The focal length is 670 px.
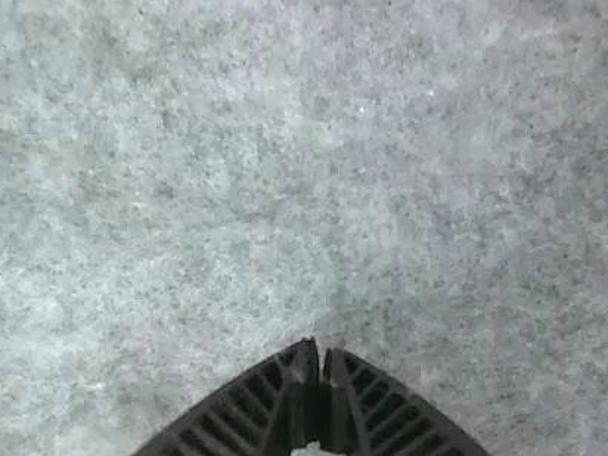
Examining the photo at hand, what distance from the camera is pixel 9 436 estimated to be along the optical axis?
13.6 cm

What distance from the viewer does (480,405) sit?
0.421 ft

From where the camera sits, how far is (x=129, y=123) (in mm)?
140

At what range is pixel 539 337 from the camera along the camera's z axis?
0.423 ft

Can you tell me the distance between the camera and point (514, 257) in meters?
0.131

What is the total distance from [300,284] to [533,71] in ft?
0.209

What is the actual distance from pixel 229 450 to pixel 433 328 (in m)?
0.050

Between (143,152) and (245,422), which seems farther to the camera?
(143,152)

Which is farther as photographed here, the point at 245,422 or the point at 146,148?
the point at 146,148

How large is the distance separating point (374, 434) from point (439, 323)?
37 millimetres

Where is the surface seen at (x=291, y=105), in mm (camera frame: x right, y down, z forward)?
(-2, -25, 138)

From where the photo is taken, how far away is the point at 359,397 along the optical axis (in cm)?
10.9

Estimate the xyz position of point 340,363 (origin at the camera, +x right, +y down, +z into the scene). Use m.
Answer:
(0.006, 0.024, 0.117)

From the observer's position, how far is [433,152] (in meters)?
0.134

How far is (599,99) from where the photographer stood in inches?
5.22

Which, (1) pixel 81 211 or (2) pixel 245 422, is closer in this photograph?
(2) pixel 245 422

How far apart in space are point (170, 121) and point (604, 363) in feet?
0.325

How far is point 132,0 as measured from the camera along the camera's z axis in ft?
0.469

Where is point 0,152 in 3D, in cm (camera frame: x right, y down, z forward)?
(-6.1, -1.5, 14.2)

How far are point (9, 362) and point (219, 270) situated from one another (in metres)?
0.045

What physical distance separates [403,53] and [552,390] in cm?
7.4
